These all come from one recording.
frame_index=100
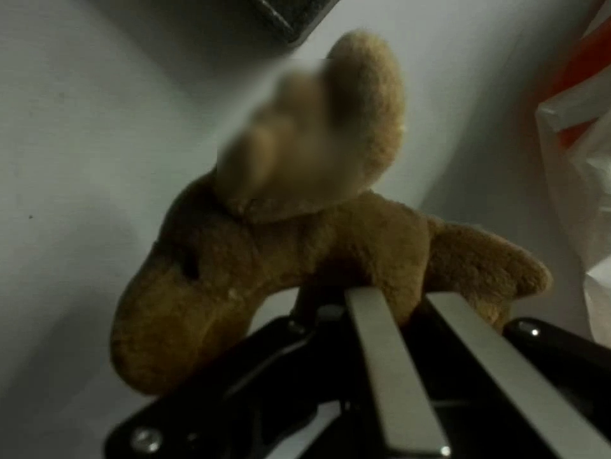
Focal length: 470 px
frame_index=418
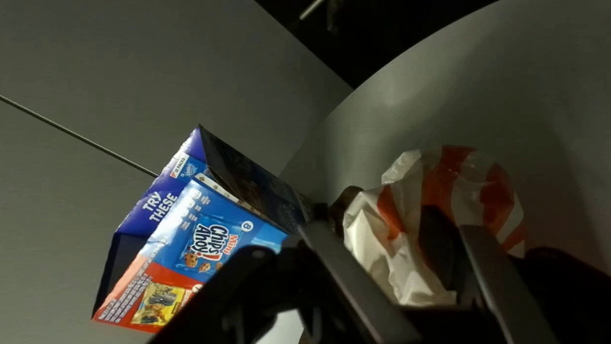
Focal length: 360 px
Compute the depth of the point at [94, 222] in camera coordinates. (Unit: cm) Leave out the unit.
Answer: 74.0
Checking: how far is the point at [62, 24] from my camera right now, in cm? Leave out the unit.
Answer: 79.6
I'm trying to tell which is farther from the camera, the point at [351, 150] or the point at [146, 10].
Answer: point at [146, 10]
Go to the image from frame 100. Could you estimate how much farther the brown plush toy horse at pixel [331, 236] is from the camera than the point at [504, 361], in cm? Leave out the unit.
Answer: 2.9
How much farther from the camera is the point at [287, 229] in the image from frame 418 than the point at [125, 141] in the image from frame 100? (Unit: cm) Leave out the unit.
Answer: 19.1
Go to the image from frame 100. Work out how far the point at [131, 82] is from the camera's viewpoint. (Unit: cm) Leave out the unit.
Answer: 25.4
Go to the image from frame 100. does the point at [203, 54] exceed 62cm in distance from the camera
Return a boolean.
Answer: False
